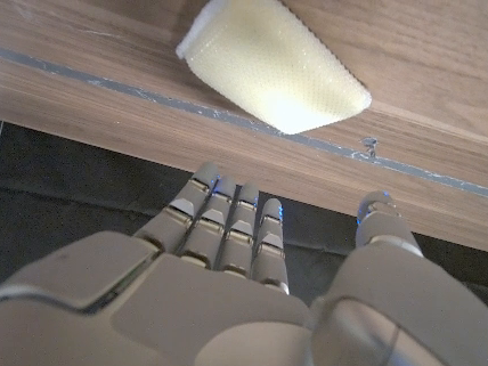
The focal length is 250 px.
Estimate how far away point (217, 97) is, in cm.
21.6
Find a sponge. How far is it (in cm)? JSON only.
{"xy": [251, 50], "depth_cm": 13.2}
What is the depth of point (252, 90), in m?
0.16
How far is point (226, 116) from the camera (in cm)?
24.4
